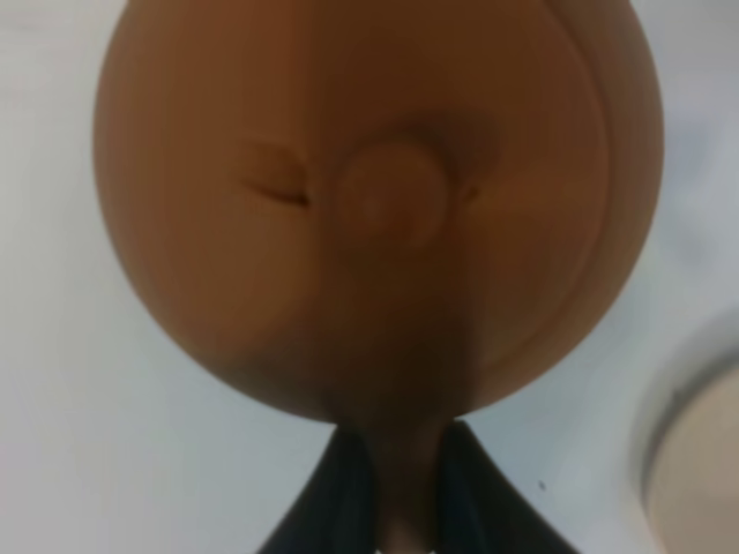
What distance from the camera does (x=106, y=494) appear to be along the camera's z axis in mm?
261

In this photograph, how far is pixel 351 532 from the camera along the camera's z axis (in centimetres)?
8.8

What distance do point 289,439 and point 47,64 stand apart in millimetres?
156

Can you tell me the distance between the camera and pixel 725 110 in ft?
0.88

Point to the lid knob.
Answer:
(393, 196)

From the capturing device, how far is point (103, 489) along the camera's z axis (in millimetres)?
260

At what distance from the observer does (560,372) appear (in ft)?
0.92

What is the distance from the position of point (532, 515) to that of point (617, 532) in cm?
25.9

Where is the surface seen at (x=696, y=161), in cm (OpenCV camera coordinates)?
(12.8, -4.7, 27.3)

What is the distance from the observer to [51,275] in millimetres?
234

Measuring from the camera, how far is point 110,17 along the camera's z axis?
0.22m

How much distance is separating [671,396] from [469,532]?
0.793 ft

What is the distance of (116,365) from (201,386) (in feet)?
0.10

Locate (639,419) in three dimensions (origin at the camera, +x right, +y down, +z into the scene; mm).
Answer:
(115, 58, 296)

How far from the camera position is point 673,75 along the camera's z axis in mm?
259
